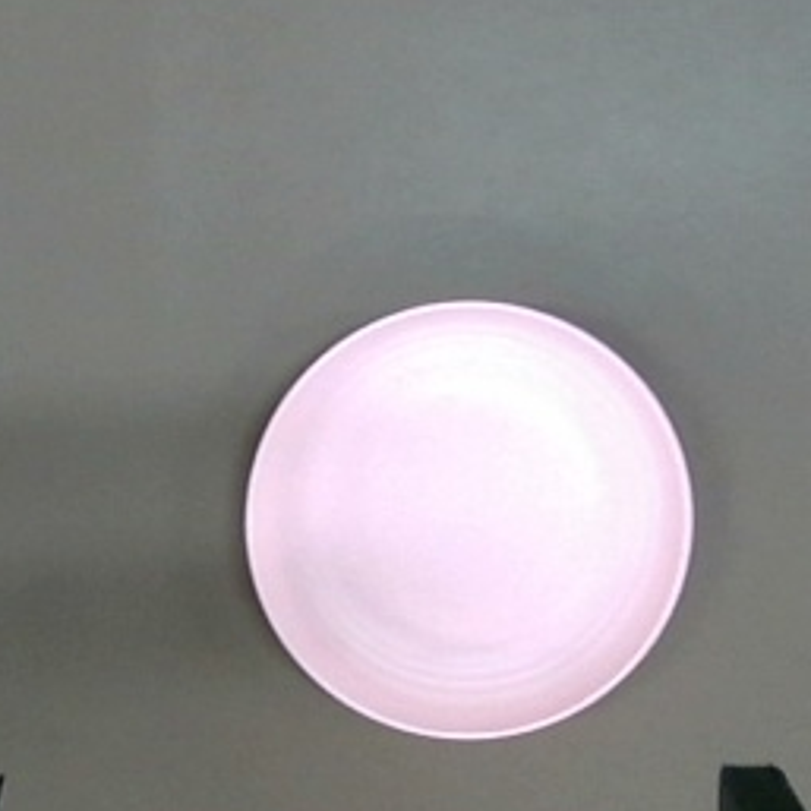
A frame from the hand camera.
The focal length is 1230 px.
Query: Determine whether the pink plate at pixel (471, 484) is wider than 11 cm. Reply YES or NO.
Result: YES
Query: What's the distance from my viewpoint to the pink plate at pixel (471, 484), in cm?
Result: 55.3 cm
